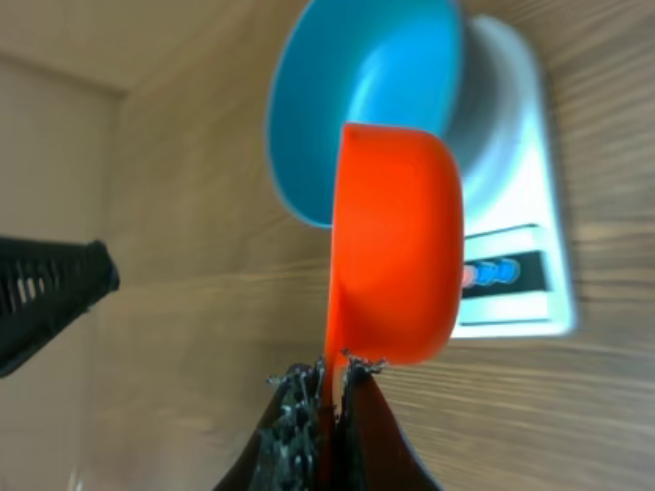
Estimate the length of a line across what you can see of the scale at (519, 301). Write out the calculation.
Physical size ≈ 19.3 cm
Edges: (504, 25), (514, 337)
Size in the image = √((514 - 504)² + (337 - 25)²) = 312 px
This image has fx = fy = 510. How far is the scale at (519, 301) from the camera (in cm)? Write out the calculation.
Distance from the camera = focal length · physical size / size in the image = 510 · 19.3 / 312 = 31.5 cm
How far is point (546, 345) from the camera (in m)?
0.295
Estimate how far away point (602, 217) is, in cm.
28.2
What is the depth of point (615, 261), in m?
0.274
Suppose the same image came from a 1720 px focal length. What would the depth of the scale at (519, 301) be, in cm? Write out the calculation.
Distance from the camera = focal length · physical size / size in the image = 1720 · 19.3 / 312 = 106.4 cm
